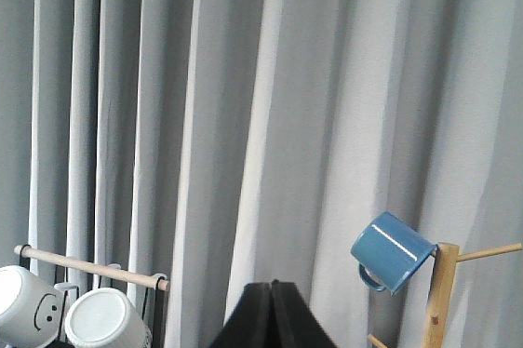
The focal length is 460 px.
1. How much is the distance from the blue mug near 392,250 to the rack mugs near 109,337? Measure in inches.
13.0 inches
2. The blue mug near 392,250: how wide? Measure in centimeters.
7.0 centimeters
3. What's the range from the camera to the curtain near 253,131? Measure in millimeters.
661 millimeters
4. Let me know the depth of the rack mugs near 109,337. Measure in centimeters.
52.3 centimeters
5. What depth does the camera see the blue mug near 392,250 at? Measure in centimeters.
48.8 centimeters
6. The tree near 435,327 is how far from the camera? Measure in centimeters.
49.0 centimeters
